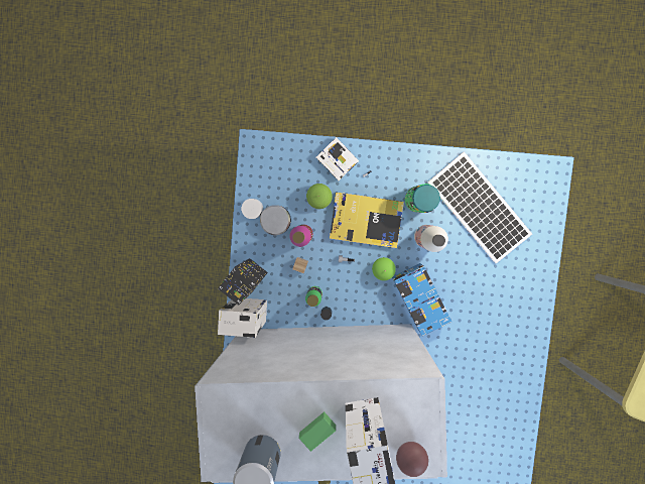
Q1. Which of the cap @ (252,208) and the ball @ (412,459) is at the front, depth-wise?
A1. The ball is closest.

Q2. the depth at the book @ (366,220)?
A2. Its depth is about 1.27 metres.

Q3. Is the point at (310,333) or is the block @ (317,432) the farther one from the camera?
A3. The point at (310,333) is the farther one.

Q4. I need the actual distance from the point at (462,327) to the ball @ (412,459), not the on-screen one.
A4. My estimate is 0.53 metres.

